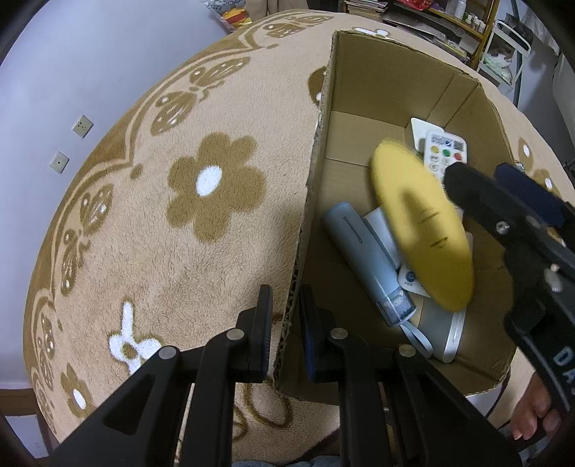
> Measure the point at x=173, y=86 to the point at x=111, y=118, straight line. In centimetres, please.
14.0 centimetres
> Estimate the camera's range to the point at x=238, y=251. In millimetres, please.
190 millimetres
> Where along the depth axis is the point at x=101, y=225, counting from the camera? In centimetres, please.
21.7 centimetres
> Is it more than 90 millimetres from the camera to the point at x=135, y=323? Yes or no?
Yes
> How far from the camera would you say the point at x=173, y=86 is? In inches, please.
11.2 inches
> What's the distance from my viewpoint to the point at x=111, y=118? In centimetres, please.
27.8 centimetres
